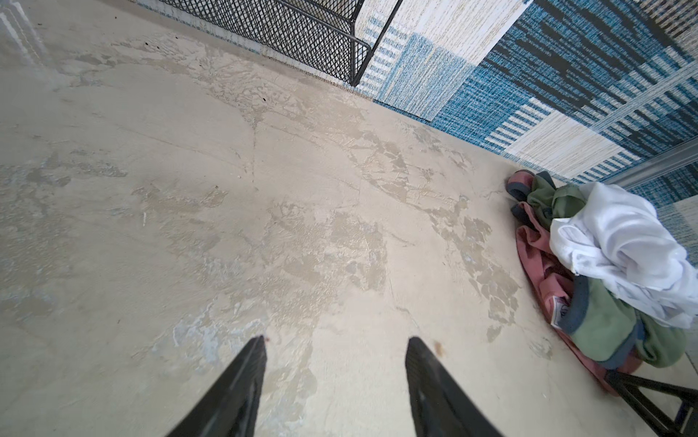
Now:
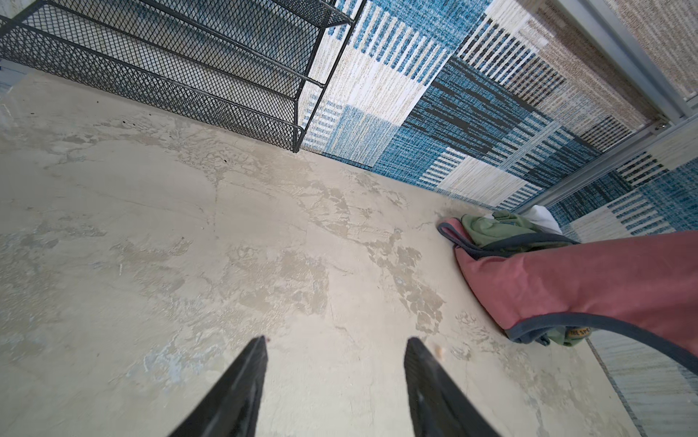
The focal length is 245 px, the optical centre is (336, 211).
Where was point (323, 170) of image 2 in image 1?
[375, 119]
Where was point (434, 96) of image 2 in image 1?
[534, 21]
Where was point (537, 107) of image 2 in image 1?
[676, 39]
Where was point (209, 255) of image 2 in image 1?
[248, 209]
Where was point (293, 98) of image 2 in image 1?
[349, 19]
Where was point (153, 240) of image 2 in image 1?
[183, 187]
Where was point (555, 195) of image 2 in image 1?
[657, 167]
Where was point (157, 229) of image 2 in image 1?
[187, 174]
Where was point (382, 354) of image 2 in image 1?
[450, 345]
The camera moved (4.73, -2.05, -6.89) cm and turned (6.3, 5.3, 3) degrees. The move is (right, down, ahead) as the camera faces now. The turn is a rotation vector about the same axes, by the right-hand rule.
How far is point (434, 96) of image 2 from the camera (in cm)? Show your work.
Match in image 1: (534, 21)
Lens distortion: small, but non-square pixels can throw off triangulation
Depth by eye ≈ 47.4 cm
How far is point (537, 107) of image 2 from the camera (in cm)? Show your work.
Match in image 1: (676, 39)
Lens distortion: small, but non-square pixels can throw off triangulation
Depth by eye ≈ 51.5 cm
